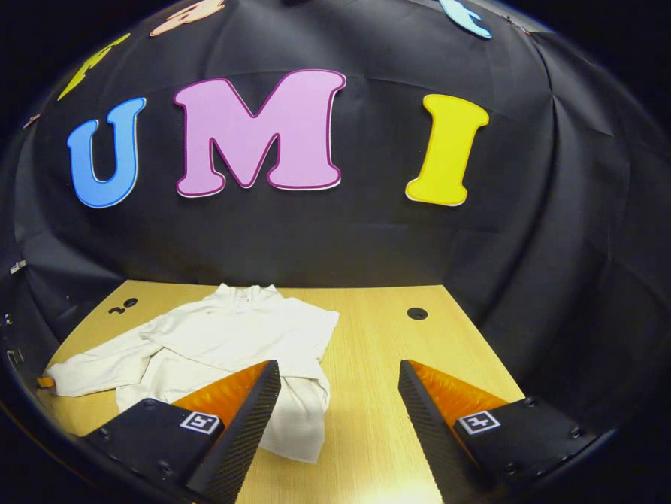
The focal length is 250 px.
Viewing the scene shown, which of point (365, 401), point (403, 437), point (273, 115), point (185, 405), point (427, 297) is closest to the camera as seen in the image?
point (185, 405)

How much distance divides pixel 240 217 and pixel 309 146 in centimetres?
25.2

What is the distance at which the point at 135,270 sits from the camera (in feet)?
2.05

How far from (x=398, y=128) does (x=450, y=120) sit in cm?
14.8

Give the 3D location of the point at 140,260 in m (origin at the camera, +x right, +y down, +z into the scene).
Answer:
(-0.629, 0.025, 0.596)

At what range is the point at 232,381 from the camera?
108mm

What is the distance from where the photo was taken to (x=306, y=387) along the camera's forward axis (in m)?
0.38

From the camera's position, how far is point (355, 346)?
1.651ft

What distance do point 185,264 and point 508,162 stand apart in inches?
40.22

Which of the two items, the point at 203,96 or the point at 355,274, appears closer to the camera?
the point at 203,96

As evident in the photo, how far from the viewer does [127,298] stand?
585 mm

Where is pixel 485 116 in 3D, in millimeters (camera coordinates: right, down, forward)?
(405, -416, 459)

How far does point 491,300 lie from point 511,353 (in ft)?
0.77

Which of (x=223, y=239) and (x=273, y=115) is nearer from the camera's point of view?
(x=273, y=115)

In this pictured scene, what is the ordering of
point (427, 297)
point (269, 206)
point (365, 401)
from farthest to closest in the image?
point (427, 297) > point (269, 206) > point (365, 401)

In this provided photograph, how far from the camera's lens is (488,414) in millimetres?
60

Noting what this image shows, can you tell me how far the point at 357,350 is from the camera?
490 millimetres

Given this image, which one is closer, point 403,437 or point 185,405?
point 185,405

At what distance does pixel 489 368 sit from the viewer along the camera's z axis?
15.77 inches

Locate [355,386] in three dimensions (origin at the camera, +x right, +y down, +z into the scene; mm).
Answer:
(40, 290, 395)

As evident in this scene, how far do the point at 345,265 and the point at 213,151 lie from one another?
0.48 metres

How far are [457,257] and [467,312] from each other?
25.5 centimetres

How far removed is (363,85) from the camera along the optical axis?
417 mm
